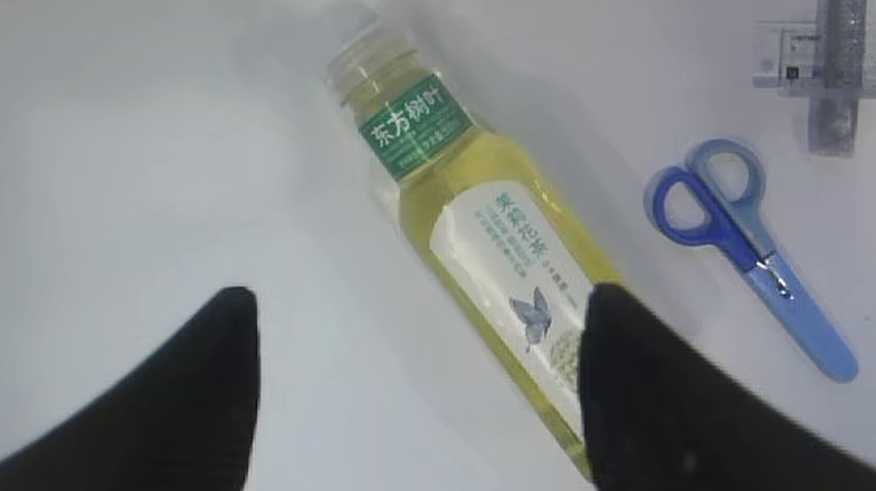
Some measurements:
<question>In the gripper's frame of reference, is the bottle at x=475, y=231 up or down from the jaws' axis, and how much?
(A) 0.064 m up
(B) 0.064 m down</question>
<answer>B</answer>
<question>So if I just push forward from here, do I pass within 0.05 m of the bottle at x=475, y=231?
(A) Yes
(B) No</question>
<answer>B</answer>
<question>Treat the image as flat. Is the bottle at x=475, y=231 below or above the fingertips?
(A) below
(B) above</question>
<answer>B</answer>
